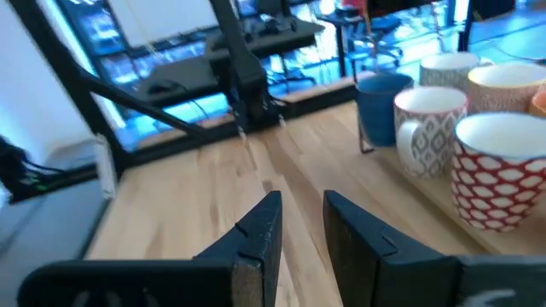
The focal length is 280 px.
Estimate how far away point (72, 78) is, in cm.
57.0
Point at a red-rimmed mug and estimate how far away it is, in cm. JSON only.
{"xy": [499, 157], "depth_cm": 23.6}
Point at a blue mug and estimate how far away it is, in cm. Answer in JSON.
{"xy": [376, 112], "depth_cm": 42.2}
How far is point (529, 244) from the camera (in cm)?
27.4
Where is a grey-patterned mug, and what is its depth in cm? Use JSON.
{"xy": [431, 107], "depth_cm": 33.6}
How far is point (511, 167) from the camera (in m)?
0.235
